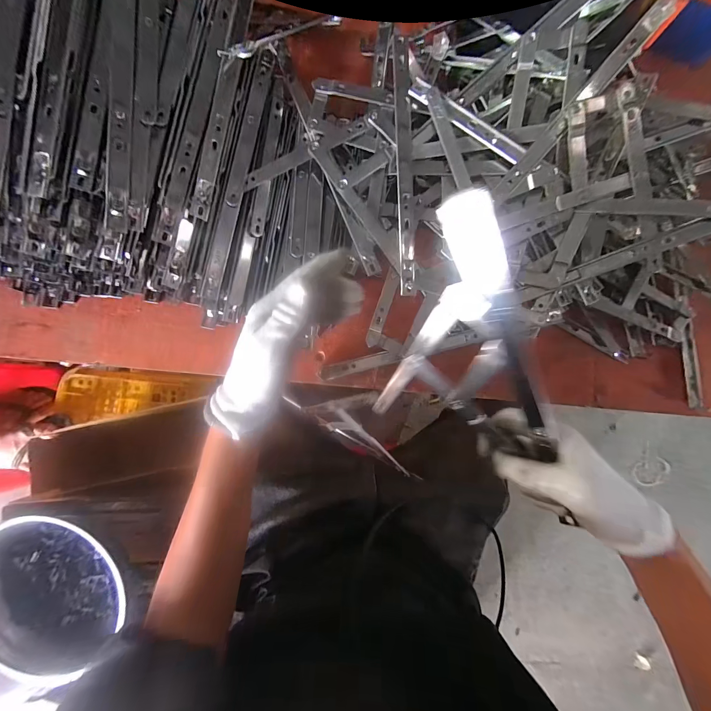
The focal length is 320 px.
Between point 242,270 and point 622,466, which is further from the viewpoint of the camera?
point 622,466

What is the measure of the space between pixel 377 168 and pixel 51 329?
17.91 inches

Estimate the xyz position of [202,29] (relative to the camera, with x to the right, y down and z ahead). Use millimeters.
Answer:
(-171, -365, 361)

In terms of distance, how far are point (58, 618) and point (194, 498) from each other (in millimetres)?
498

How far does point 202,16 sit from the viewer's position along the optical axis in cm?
36.0

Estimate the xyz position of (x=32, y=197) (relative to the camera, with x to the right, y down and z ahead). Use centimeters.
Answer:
(-31.3, -15.3, 31.2)

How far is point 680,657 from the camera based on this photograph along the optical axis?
0.870 feet

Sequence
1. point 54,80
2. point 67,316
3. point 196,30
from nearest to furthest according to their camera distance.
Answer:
point 54,80
point 196,30
point 67,316

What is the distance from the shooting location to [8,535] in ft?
1.582

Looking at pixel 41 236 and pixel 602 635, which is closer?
pixel 41 236

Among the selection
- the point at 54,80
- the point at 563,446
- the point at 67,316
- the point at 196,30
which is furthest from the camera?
the point at 67,316

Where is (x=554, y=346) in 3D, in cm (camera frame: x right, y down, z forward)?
(26.9, -1.2, 43.4)

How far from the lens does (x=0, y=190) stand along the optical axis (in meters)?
0.300

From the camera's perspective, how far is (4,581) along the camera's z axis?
1.616 feet

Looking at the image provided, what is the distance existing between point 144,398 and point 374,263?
2.197 ft

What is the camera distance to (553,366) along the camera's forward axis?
0.440 m

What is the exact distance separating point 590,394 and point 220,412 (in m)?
0.463

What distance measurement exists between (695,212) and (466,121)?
0.248 meters

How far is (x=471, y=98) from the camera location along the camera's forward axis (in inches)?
14.58

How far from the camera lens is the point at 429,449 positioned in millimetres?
551

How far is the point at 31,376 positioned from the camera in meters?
0.888

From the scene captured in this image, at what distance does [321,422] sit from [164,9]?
546 millimetres

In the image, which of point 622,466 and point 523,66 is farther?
point 622,466
